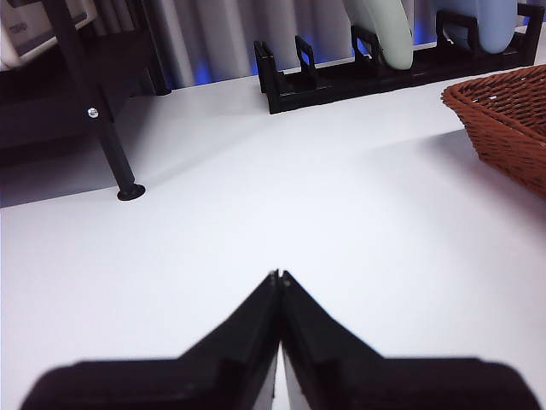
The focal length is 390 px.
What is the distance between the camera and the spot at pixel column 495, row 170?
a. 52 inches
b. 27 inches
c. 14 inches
c
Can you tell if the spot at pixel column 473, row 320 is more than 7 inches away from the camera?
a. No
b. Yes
b
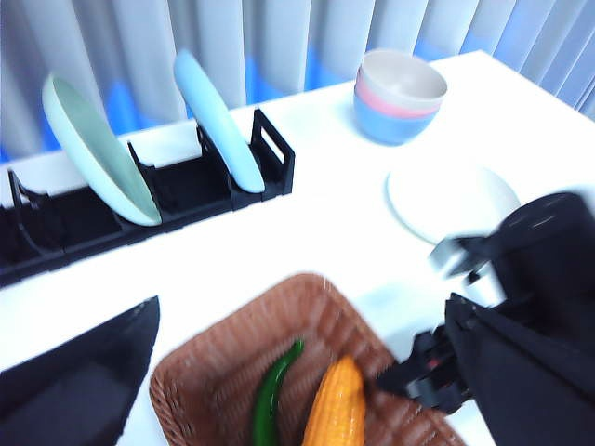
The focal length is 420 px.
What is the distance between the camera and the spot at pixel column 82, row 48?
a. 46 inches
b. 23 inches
b
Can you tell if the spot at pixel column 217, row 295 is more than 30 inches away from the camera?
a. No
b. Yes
a
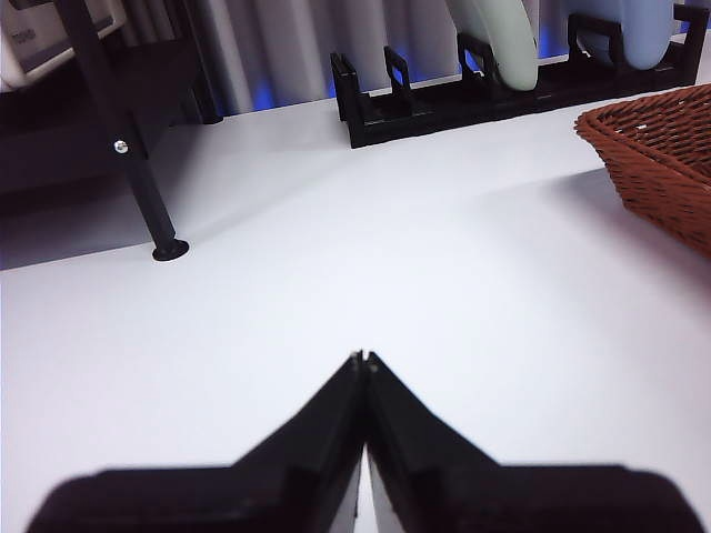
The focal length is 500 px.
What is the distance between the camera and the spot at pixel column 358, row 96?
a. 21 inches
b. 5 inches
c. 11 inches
a
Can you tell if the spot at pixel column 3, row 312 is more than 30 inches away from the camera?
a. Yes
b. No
b
